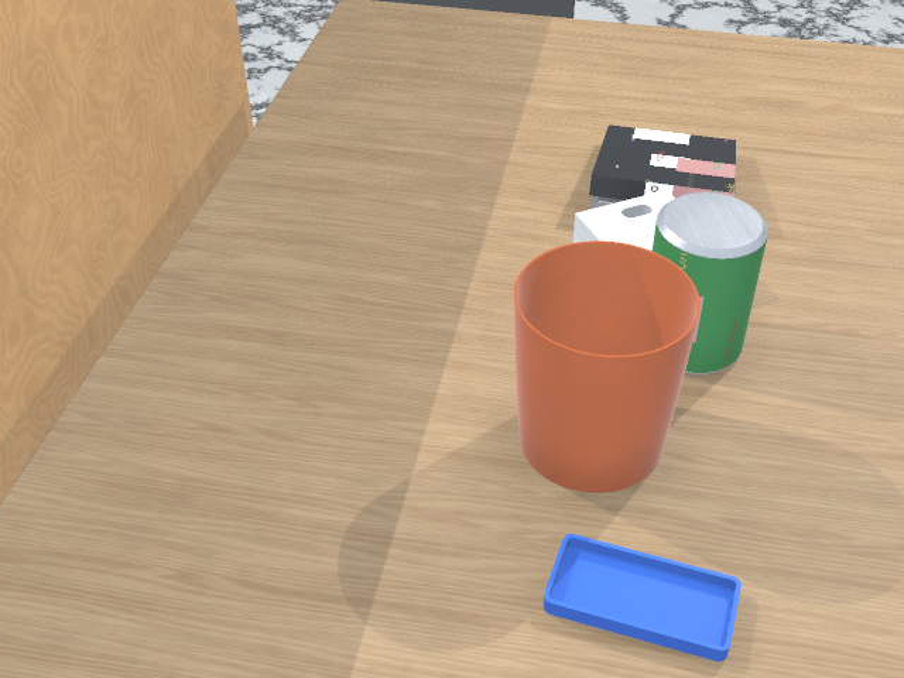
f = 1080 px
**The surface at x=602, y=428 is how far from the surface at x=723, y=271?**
14.5 cm.

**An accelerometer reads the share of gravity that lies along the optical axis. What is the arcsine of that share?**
41 degrees.

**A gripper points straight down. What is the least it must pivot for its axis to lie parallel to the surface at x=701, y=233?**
90 degrees.

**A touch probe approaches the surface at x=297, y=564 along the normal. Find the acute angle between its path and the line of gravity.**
0 degrees.

